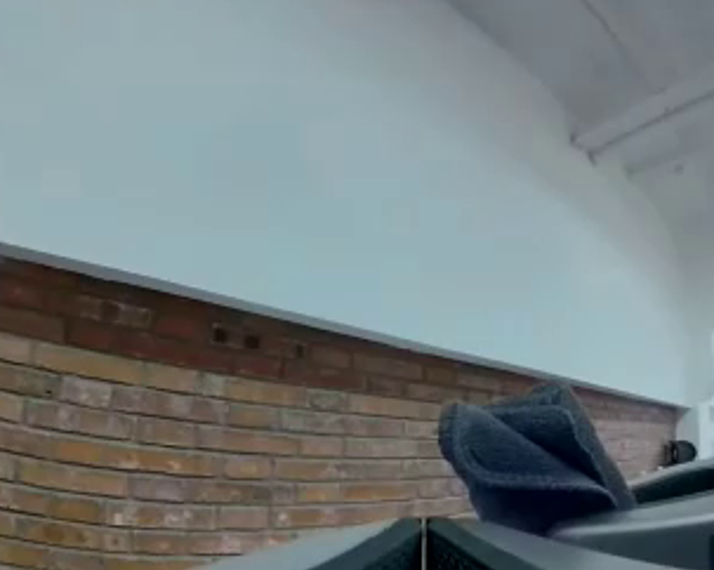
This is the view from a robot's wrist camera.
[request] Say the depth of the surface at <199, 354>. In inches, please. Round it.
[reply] 31 inches
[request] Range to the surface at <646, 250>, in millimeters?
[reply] 2015 millimeters
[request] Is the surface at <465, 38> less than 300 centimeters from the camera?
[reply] Yes
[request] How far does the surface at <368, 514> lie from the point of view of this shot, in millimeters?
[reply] 829 millimeters
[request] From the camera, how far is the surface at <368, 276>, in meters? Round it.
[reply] 0.88 meters
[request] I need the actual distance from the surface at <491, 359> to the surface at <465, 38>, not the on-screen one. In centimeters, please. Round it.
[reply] 150 centimeters
